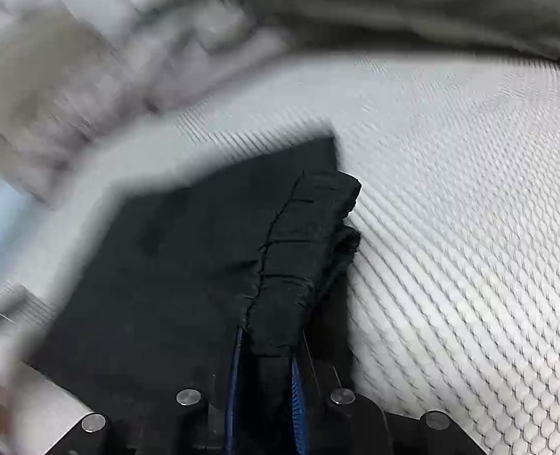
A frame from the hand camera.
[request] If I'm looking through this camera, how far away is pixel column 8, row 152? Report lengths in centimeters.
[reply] 66.4
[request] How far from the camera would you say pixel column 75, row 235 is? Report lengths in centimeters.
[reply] 41.4
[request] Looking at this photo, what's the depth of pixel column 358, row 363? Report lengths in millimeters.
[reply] 154
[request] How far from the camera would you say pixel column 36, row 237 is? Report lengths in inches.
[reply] 20.6
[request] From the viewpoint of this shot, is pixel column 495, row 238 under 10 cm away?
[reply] No
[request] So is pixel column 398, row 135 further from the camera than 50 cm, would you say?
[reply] No
